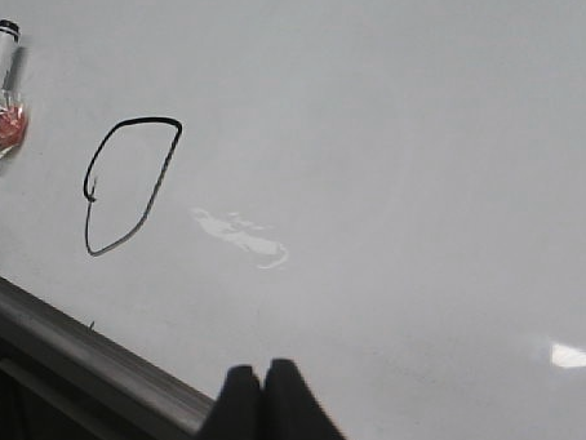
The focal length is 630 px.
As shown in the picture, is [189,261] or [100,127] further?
[100,127]

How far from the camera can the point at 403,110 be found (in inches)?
11.87

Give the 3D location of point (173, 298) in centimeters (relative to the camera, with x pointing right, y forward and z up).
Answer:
(-6.4, 33.5, -4.2)

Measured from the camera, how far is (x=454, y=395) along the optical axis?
26.3 centimetres

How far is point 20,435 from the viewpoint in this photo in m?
0.55

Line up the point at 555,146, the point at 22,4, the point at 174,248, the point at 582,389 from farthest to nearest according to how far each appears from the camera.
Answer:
the point at 22,4 > the point at 174,248 > the point at 555,146 > the point at 582,389

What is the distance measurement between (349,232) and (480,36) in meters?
0.11

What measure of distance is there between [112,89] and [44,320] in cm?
14.6

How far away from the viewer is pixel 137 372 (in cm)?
32.9

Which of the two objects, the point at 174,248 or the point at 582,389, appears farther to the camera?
the point at 174,248

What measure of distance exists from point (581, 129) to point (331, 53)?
0.408 ft

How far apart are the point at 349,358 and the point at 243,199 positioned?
10.0 cm

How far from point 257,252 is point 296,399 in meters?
0.22

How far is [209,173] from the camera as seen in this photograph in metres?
0.34

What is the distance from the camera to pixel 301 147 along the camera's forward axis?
0.32 metres

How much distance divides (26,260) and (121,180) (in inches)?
3.32

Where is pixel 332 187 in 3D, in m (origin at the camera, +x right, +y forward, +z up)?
(0.019, 0.309, 0.016)

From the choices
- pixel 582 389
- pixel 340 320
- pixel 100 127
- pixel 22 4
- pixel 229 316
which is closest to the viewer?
pixel 582 389

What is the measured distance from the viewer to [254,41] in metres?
0.35

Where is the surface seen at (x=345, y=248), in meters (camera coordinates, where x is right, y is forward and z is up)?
(0.025, 0.299, -0.013)

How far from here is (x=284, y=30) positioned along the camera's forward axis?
13.44 inches

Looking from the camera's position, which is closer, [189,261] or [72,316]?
[189,261]

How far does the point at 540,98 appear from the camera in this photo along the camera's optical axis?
0.28 m
